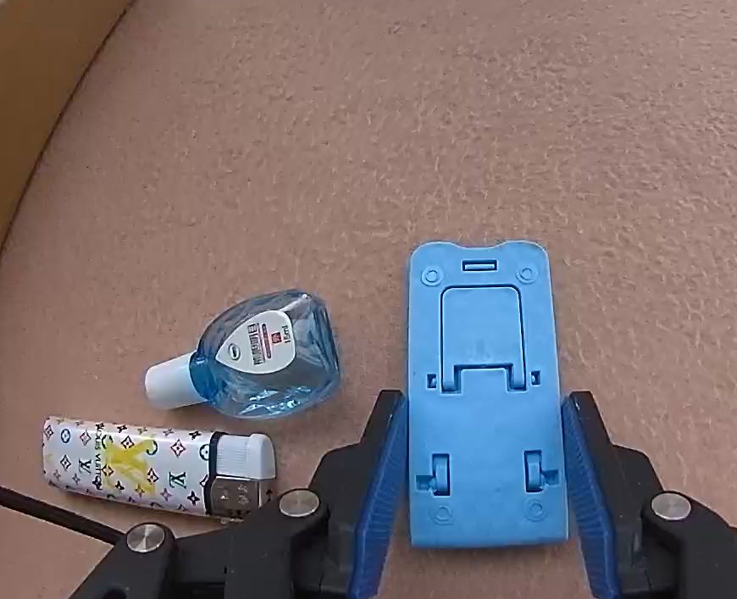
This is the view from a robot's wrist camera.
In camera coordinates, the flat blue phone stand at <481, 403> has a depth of 11.8 cm.
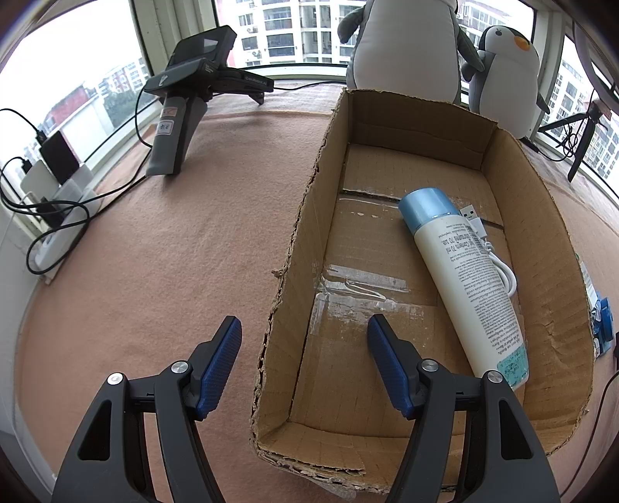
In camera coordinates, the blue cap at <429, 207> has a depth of 13.6 cm.
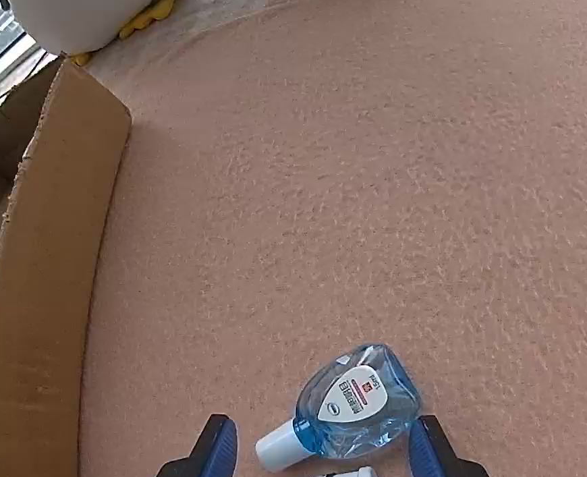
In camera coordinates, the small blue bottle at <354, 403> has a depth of 10.7 cm.
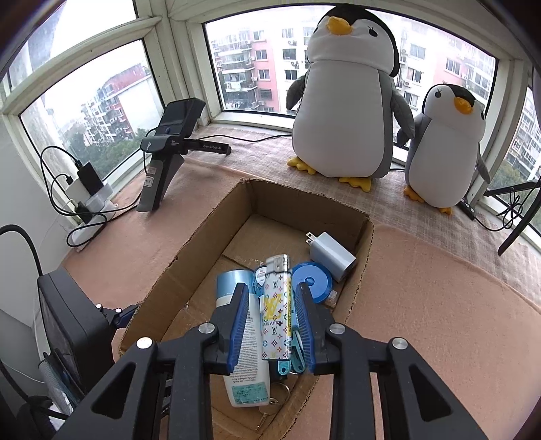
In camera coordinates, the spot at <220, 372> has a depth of 6.5 cm.
